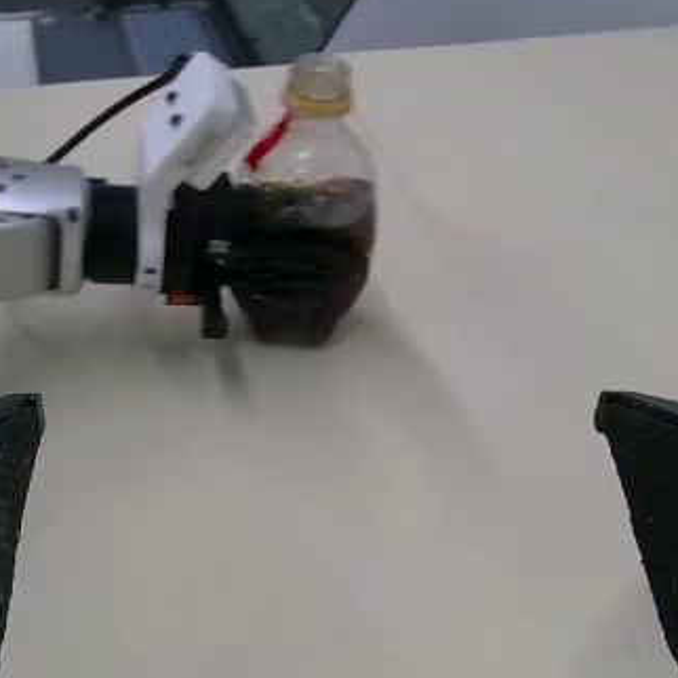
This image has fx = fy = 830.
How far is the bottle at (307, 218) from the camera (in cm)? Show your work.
Physical size: about 14.5 cm
Edge pixels: (298, 342), (319, 56)
Size in the image = sqrt((319 - 298)^2 + (342 - 56)^2) = 287 px
Depth = focal length * physical size / size in the image = 830 * 14.5 / 287 = 41.9 cm
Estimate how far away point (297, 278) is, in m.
0.412
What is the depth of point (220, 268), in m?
0.398
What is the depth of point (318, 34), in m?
0.869
